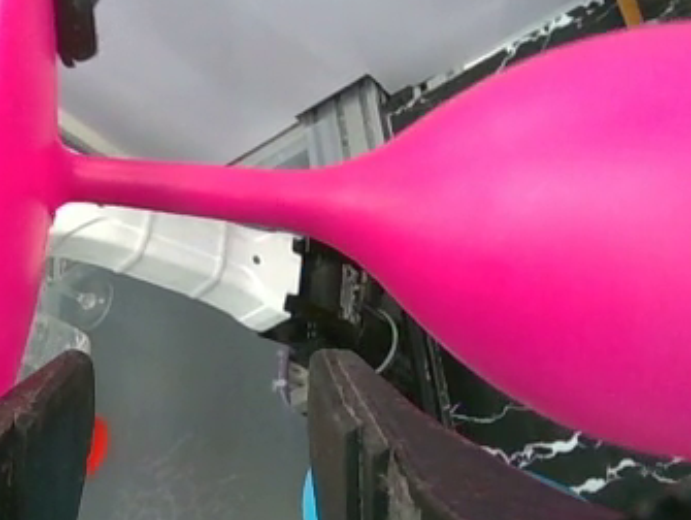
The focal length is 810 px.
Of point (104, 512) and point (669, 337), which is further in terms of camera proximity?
point (104, 512)

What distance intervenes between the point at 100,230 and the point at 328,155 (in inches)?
15.27

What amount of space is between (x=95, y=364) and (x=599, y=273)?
2.945 ft

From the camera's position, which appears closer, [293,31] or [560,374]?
[560,374]

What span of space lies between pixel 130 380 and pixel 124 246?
0.410 metres

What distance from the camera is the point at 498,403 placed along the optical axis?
25.00 inches

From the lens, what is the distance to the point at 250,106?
88.6cm

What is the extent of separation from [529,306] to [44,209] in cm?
7.2

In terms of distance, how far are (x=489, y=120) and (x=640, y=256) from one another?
0.030 metres

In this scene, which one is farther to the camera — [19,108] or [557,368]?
[557,368]

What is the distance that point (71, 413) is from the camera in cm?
13.1

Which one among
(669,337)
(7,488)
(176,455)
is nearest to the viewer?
(7,488)

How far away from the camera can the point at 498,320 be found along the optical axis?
12.9 centimetres

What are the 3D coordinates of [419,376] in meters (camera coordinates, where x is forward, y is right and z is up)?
(0.673, 0.059, -0.095)

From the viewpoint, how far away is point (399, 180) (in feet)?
0.427

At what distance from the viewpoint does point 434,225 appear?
0.415 feet

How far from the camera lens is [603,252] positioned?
0.117 meters

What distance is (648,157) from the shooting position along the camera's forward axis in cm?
12.4

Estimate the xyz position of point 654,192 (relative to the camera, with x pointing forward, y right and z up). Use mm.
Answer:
(123, 44, 10)

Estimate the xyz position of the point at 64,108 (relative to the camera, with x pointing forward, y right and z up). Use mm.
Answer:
(858, -306, 166)

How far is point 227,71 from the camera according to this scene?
841 mm

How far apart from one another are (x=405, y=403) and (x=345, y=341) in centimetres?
51.1

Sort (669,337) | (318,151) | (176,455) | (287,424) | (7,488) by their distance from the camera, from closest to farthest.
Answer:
(7,488) → (669,337) → (287,424) → (176,455) → (318,151)
